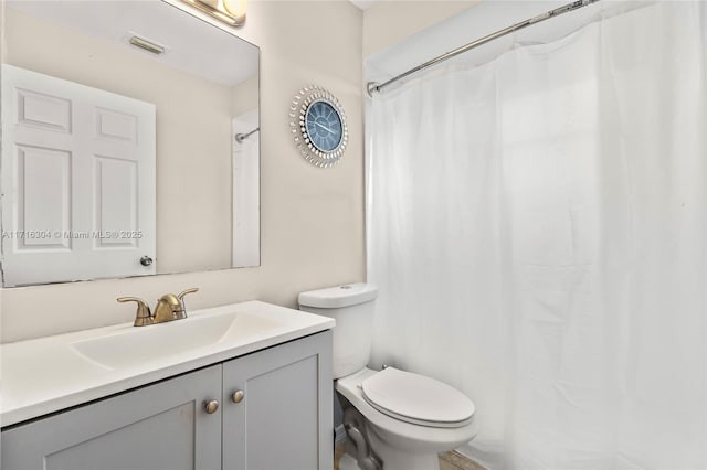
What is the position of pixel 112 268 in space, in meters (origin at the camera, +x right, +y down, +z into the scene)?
(-0.76, 0.11, 1.07)

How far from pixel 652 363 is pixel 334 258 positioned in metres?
1.32

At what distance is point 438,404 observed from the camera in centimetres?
132

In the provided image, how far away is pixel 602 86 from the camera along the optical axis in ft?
4.06

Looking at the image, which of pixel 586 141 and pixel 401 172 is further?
pixel 401 172

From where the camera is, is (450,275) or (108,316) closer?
(108,316)

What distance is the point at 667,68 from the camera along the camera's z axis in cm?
112

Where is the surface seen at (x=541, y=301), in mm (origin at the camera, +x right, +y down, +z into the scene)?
(765, 271, 1382)

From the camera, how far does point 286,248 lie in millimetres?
1559

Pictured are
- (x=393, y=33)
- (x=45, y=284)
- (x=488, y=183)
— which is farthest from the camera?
(x=393, y=33)

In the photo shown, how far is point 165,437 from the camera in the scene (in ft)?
2.48

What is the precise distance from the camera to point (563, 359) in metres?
1.33

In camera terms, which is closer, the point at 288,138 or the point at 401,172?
the point at 288,138

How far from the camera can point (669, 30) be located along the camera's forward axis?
43.8 inches

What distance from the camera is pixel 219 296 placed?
1.33 meters

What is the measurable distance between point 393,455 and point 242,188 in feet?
4.10

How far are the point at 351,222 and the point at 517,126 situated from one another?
93cm

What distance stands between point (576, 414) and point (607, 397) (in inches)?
5.2

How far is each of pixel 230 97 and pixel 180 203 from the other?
48 cm

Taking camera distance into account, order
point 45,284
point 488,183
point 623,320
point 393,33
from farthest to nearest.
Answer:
point 393,33, point 488,183, point 623,320, point 45,284

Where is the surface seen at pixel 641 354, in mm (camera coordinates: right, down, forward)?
(991, 413, 1173)

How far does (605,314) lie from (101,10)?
6.51 ft

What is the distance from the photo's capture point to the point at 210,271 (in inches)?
51.3
